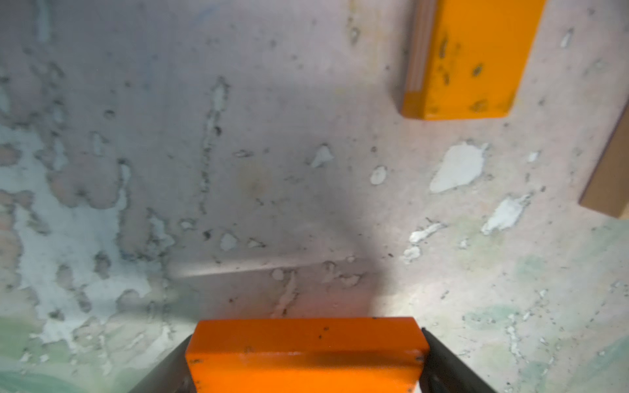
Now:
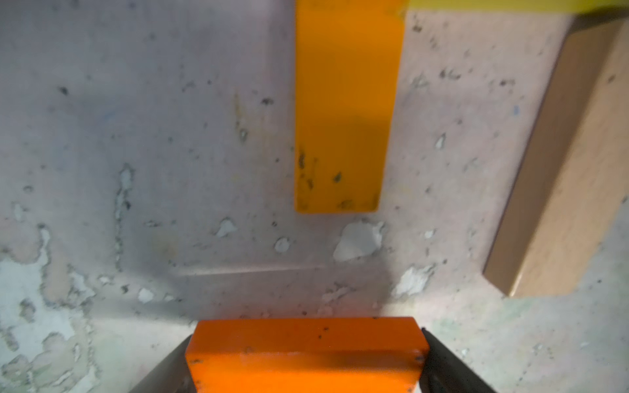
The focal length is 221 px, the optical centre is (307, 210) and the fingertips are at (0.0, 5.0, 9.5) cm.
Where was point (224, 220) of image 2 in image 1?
[321, 147]
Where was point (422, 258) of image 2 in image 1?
[521, 186]
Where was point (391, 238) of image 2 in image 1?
[493, 163]
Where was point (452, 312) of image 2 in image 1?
[539, 248]
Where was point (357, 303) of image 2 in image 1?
[446, 242]
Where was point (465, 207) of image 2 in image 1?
[576, 122]
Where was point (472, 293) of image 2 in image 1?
[563, 225]
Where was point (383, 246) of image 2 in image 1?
[483, 173]
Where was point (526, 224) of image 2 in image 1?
out of view
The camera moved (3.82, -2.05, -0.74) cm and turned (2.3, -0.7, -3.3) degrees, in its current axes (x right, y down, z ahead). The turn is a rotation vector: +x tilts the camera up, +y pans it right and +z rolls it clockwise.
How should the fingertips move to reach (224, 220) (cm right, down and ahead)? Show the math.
Same point in image 1: (321, 147)
Lens distortion: small
Without the rotation = (321, 147) rotated by (-2.3, 0.7, 3.3) degrees = (327, 157)
Parallax in x = 327 - 224 = 103 px
Pixels from centre = 327 - 307 = 20 px
Depth = (focal length * move right - pixels from centre * move ahead) / parallax = (221 * 3.82 - 20 * (-0.74)) / 103 = (844.22 - (-14.8)) / 103 = 859.02 / 103 = 8.3 cm
Right of the camera = (x - centre x) * depth / focal length = (224 - 307) * 8.3 / 221 = -3.1 cm
Down from the camera = (y - centre y) * depth / focal length = (220 - 210) * 8.3 / 221 = 0.4 cm
From the fingertips = (right, down, depth) - fingertips = (-3.1, 0.4, 8.3) - (0.0, 5.0, 9.5) = (-3.1, -4.6, -1.2) cm
Between the fingers? no
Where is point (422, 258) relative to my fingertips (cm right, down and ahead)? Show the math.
Same point in image 1: (521, 186)
Lens distortion: small
Without the rotation = (521, 186) rotated by (-2.3, 0.7, 3.3) degrees = (527, 207)
Parallax in x = 527 - 422 = 105 px
Pixels from centre = 527 - 307 = 220 px
Depth = (focal length * move right - pixels from centre * move ahead) / parallax = (221 * 3.82 - 220 * (-0.74)) / 105 = (844.22 - (-162.8)) / 105 = 1007.02 / 105 = 9.6 cm
Right of the camera = (x - centre x) * depth / focal length = (422 - 307) * 9.6 / 221 = 5.0 cm
Down from the camera = (y - centre y) * depth / focal length = (258 - 210) * 9.6 / 221 = 2.1 cm
From the fingertips = (right, down, depth) - fingertips = (5.0, 2.1, 9.6) - (0.0, 5.0, 9.5) = (5.0, -2.9, 0.1) cm
Between the fingers? no
